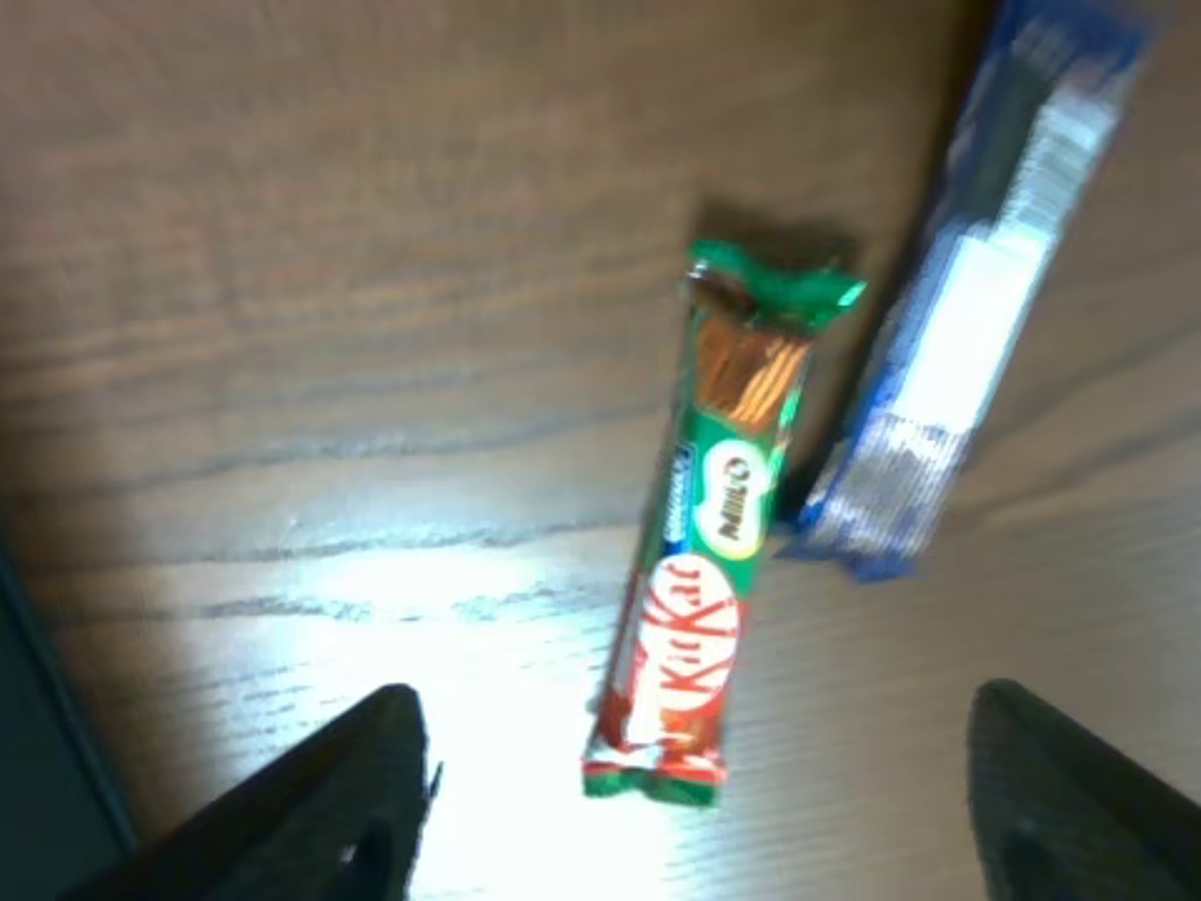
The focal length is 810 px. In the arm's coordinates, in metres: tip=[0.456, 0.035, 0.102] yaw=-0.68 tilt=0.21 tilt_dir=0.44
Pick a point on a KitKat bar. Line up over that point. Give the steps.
KitKat bar: at (709, 564)
Where the gripper would land: (649, 482)
Error right in the picture: about 0.013 m
Error up in the picture: about -0.015 m
Picture right, in the arm's axes = (cos(yaw), sin(yaw)) = (cos(-0.68), sin(-0.68)) = (0.778, -0.629)
Picture up, in the arm's axes = (-sin(yaw), cos(yaw)) = (0.629, 0.778)
Move = error right * picture right + error up * picture up = 0.013 * (0.778, -0.629) + (-0.015) * (0.629, 0.778) = (0.001, -0.020) m
New position = tip + move = (0.456, 0.035) + (0.001, -0.020) = (0.457, 0.015) m
Distance to move = sqrt(0.001^2 + (-0.020)^2) = 0.02002 m
Already lined up (within 0.02 m)? 0.02002 >= 0.02, so no
